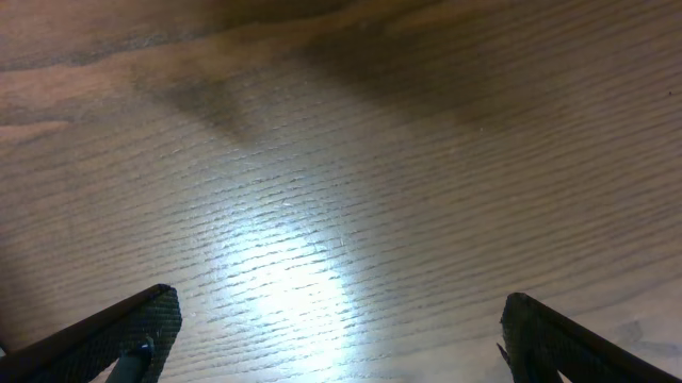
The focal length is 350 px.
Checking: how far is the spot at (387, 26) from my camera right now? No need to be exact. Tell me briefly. 138 mm from the camera.
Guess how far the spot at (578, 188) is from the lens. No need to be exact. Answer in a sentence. The depth is 164 mm.
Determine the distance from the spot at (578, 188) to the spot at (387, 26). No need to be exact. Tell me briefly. approx 118 mm
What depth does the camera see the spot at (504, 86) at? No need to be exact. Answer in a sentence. The camera is 148 mm from the spot at (504, 86).
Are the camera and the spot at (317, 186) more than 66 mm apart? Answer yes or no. Yes.
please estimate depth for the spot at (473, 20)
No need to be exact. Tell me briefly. 140 mm, roughly.
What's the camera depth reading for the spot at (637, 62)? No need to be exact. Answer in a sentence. It's 148 mm away.
